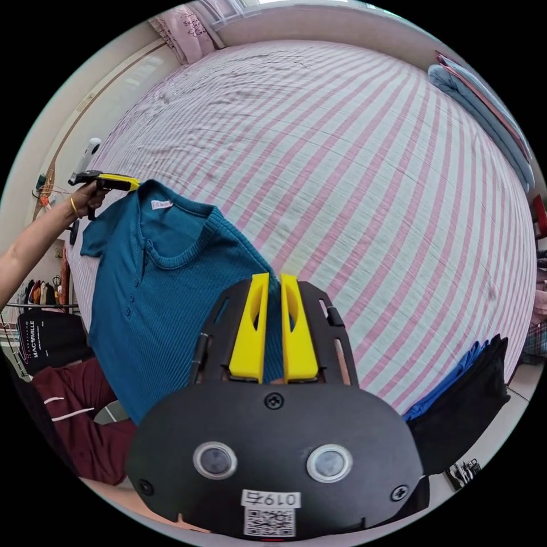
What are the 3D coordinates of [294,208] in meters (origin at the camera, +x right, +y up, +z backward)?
(0.023, 0.089, -0.195)

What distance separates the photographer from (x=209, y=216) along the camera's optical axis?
0.197 meters

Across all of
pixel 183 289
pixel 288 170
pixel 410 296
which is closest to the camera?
pixel 410 296

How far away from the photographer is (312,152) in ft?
0.623

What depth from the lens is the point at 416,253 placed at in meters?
0.155

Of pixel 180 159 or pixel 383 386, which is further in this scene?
pixel 180 159

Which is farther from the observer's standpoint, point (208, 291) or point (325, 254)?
point (208, 291)

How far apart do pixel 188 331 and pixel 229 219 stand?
186 millimetres

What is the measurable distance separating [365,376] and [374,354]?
0.110ft

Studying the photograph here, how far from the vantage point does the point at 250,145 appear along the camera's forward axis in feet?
0.696

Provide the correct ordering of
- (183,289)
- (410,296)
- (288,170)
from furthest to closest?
(183,289), (288,170), (410,296)

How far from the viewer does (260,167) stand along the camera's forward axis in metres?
0.207

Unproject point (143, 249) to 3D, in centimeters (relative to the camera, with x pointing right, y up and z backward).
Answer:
(-27.2, 5.7, -25.4)

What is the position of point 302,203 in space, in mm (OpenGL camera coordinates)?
(34, 97, -193)

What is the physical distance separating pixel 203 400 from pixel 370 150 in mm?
317

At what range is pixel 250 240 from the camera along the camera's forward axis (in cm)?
20.8

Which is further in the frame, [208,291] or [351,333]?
[208,291]

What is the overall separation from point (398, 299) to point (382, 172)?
17.5 cm

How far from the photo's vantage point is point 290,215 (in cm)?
19.6

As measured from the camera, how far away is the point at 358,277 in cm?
17.5

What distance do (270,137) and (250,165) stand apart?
68 millimetres

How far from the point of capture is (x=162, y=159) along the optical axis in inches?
11.07

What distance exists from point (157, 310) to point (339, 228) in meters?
0.329
